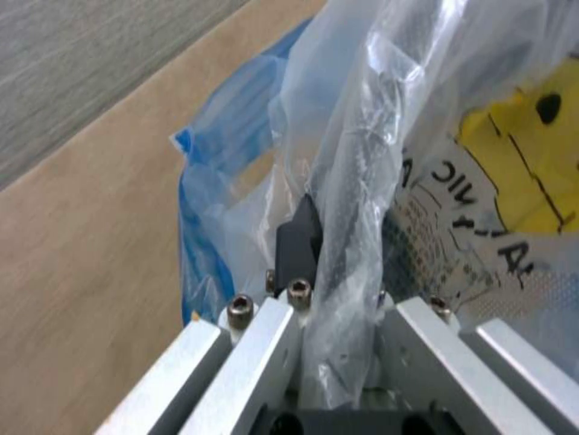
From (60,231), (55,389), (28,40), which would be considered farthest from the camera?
(28,40)

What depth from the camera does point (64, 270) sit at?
431 millimetres

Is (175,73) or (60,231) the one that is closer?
(60,231)

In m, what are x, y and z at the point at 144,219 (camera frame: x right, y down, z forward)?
(-0.244, -0.003, 0.490)

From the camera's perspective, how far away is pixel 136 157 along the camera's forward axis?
0.53 m

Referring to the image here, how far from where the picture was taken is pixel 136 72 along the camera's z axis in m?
0.60

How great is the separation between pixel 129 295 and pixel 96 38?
43.8 cm

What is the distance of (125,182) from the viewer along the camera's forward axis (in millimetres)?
504

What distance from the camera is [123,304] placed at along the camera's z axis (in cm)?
43.6

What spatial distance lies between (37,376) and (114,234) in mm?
169

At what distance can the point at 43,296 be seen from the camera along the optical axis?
1.352ft

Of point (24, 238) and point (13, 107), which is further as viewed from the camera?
point (13, 107)

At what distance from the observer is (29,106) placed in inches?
20.29

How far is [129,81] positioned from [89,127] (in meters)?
0.11

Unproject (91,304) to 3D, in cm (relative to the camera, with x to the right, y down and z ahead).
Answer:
(-28.9, 9.1, 42.4)

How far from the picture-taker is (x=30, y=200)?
0.45m

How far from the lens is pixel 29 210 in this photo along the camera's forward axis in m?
0.45

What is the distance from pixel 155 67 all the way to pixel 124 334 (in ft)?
1.37

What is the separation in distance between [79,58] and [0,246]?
1.025 feet

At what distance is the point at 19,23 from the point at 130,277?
18.52 inches

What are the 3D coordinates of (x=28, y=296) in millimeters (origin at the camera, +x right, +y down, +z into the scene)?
(-367, 79, 408)

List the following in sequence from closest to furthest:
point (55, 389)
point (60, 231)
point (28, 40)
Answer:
1. point (55, 389)
2. point (60, 231)
3. point (28, 40)

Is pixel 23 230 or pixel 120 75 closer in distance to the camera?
pixel 23 230
